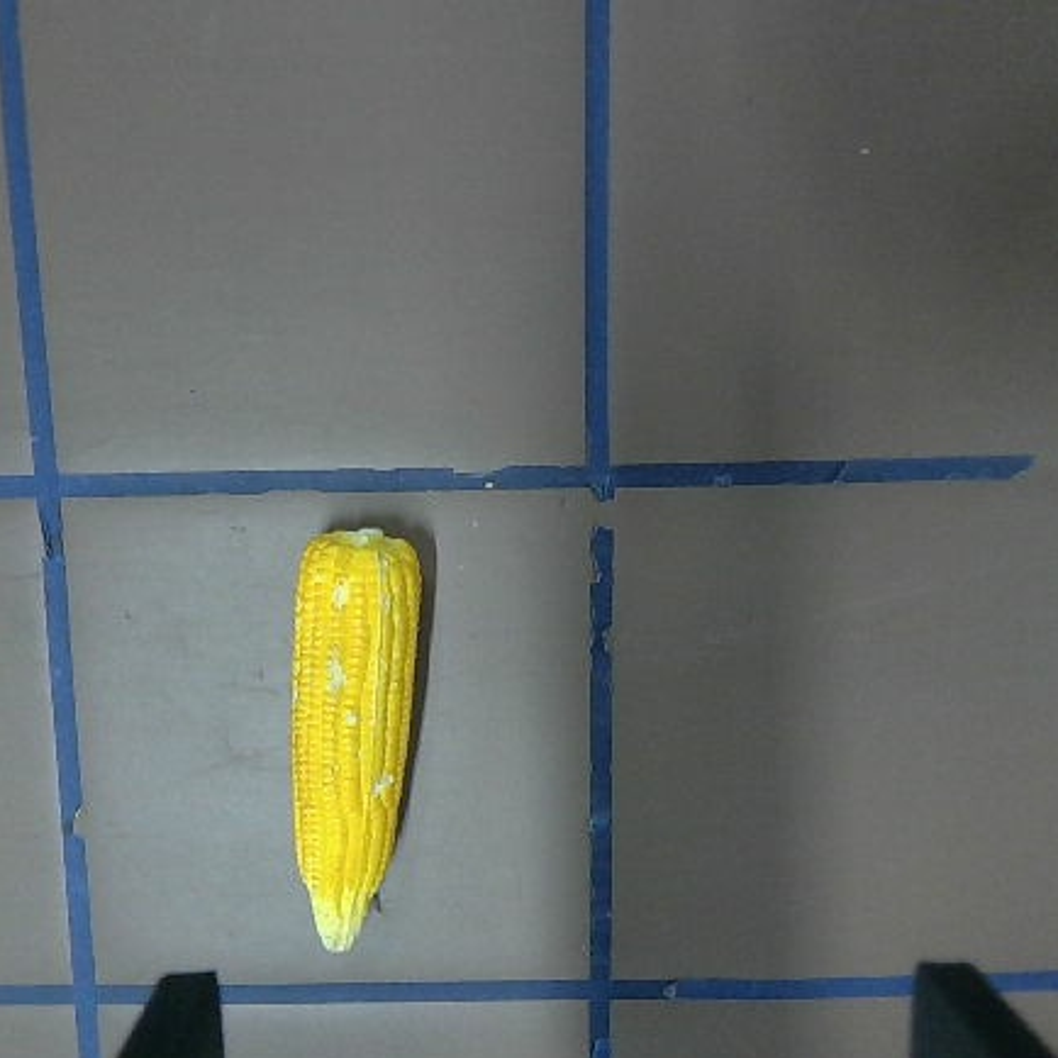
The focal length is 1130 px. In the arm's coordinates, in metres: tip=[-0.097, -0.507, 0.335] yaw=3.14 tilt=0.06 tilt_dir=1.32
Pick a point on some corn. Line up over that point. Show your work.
Corn: pixel (357, 596)
Spot straight below the gripper: (509, 596)
Offset right in the picture ≈ -0.062 m
Offset up in the picture ≈ 0.008 m
Picture right, in the arm's axes = (cos(yaw), sin(yaw)) = (cos(3.14), sin(3.14)) = (-1.000, 0.002)
Picture up, in the arm's axes = (-sin(yaw), cos(yaw)) = (-0.002, -1.000)
Move = offset right × picture right + offset up × picture up = -0.062 × (-1.000, 0.002) + 0.008 × (-0.002, -1.000) = (0.062, -0.008) m
Goal = tip + move = (-0.097, -0.507) + (0.062, -0.008) = (-0.035, -0.515) m
Length of the move = √(0.062² + (-0.008)²) = 0.063 m
Lined up already (within 0.02 m)? 0.063 ≥ 0.02, so no
